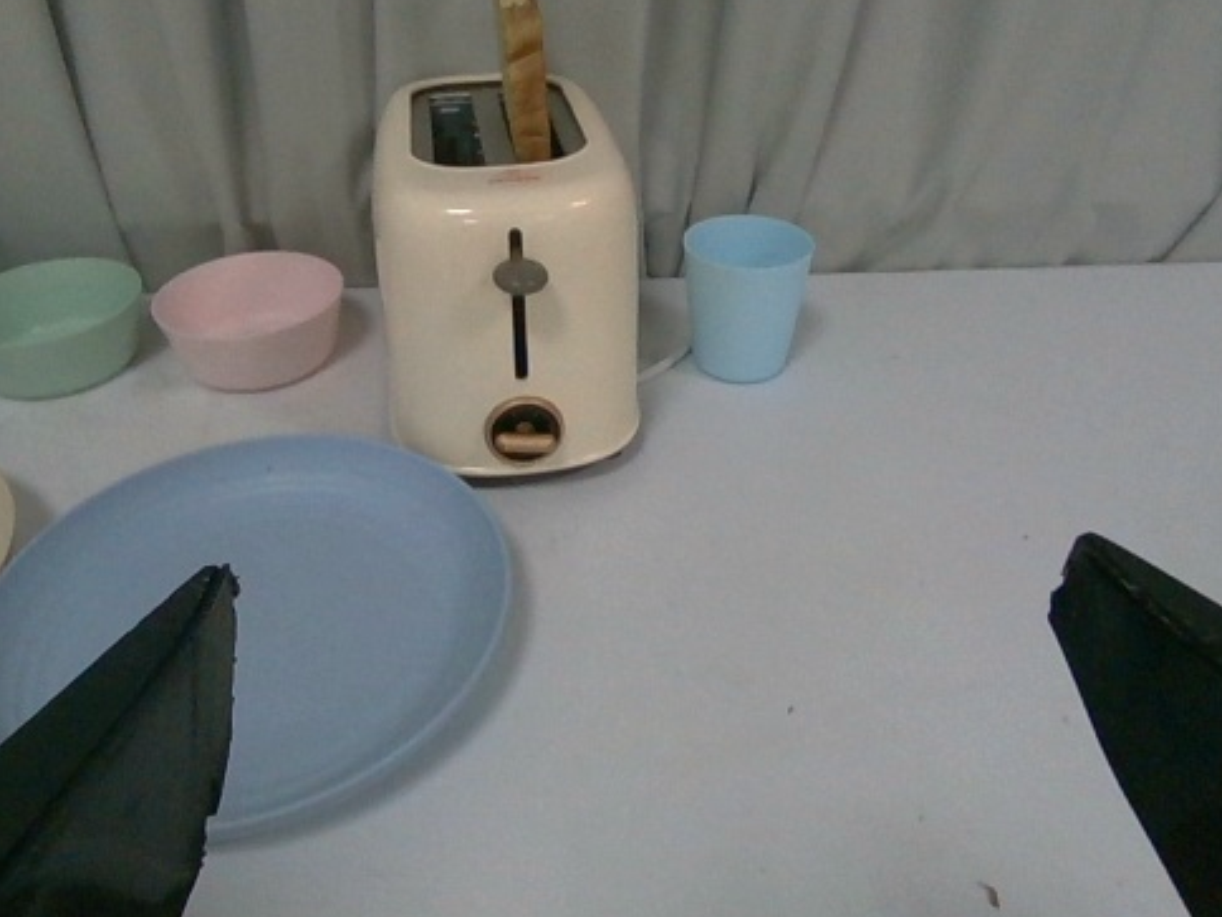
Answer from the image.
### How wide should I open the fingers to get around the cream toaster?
0.13 meters.

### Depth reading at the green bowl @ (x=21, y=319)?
0.67 meters.

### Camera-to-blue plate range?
0.49 meters.

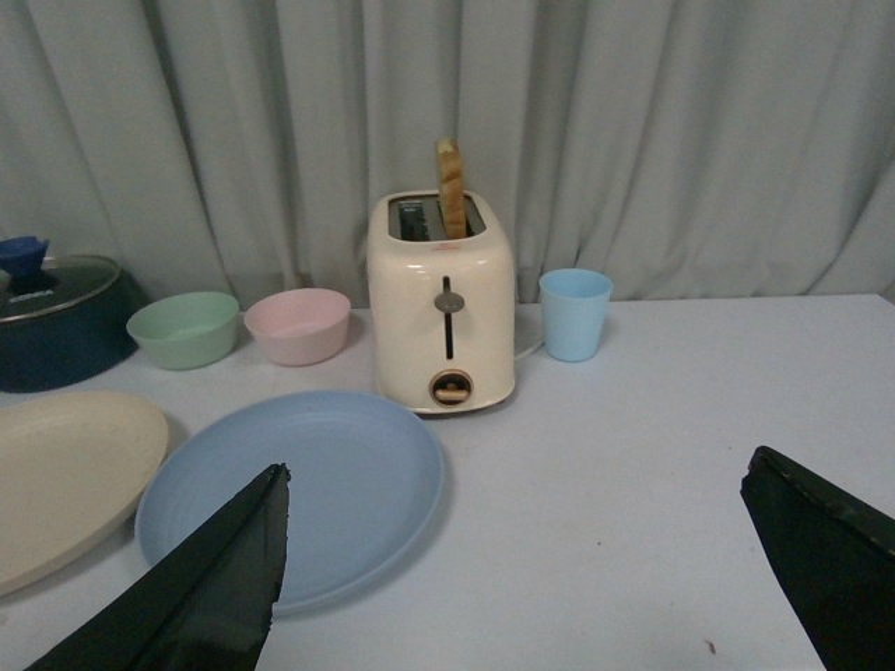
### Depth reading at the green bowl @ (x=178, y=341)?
0.59 meters.

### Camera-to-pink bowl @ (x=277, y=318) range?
0.67 meters.

